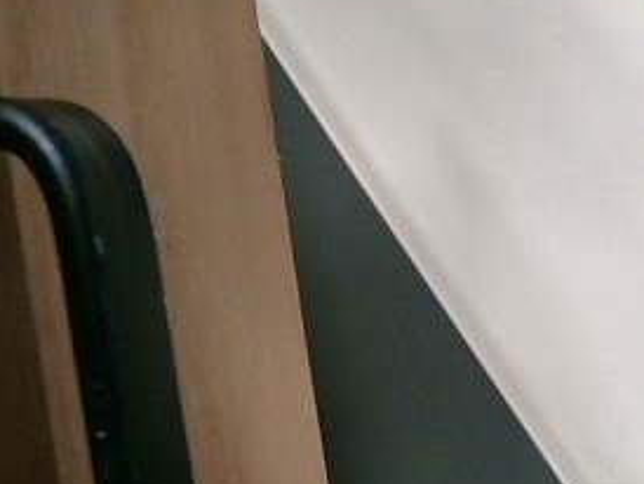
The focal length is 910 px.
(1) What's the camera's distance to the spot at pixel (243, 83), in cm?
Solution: Estimated at 22.6 cm.
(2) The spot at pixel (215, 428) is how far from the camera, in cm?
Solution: It's roughly 19.5 cm from the lens.
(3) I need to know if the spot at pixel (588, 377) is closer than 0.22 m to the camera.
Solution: No.
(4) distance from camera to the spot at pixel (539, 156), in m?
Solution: Estimated at 0.361 m.
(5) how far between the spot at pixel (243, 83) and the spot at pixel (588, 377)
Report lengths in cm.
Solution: Close to 21.1 cm.
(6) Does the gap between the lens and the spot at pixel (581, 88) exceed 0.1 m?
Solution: Yes.
